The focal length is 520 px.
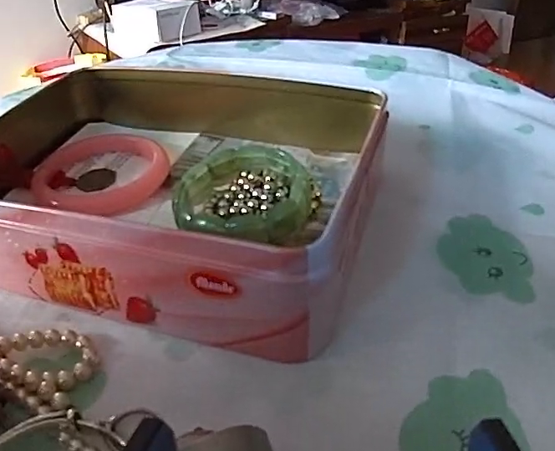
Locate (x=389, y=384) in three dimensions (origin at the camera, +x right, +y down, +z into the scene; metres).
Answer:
(0.037, 0.052, 0.161)

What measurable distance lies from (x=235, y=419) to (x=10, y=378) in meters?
0.082

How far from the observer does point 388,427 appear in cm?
14.7

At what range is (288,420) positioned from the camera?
0.152 metres

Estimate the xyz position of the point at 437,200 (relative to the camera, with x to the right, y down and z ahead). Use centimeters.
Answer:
(8.1, -1.4, 25.2)

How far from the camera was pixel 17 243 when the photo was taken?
0.183m

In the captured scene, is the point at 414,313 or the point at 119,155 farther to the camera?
the point at 119,155

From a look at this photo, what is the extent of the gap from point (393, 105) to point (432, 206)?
0.120 metres

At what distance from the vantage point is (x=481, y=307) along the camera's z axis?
0.188 m

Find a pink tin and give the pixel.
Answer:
[166,276]

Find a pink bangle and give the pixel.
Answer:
(99, 205)

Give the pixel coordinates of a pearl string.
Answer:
(41,351)

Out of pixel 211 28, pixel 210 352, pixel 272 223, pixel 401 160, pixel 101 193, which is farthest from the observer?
pixel 211 28

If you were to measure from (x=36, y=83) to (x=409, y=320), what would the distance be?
1367 mm

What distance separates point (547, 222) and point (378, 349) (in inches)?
5.01

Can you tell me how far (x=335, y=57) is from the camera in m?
0.418

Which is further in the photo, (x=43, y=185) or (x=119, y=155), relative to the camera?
(x=119, y=155)

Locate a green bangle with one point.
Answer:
[200,217]

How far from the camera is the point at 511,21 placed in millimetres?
2566

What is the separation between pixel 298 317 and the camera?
160 millimetres

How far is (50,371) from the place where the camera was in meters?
0.164
